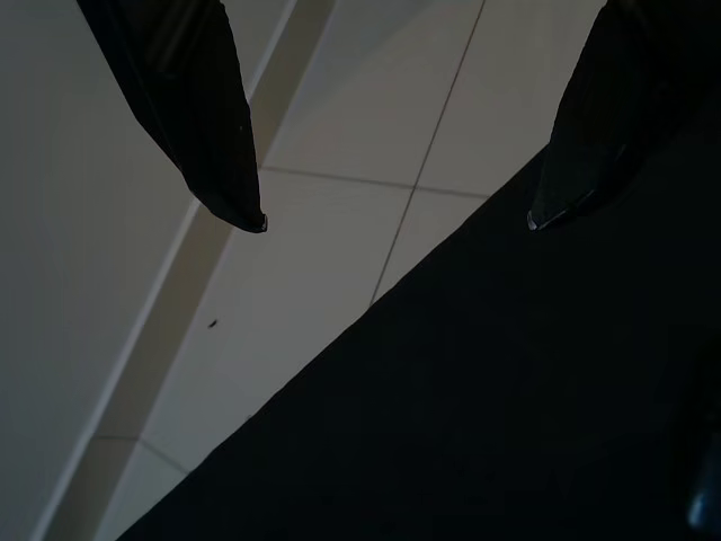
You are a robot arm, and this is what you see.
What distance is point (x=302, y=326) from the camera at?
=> 85.0cm.
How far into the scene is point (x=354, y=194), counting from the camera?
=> 91.4cm.
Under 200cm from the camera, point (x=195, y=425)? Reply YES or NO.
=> YES.
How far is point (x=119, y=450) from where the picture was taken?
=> 88.3cm.
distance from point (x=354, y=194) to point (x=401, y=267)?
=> 19.9cm.
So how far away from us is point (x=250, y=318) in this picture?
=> 90.4cm.
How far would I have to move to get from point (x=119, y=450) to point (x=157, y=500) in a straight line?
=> 12.8cm.
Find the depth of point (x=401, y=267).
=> 82.3cm.
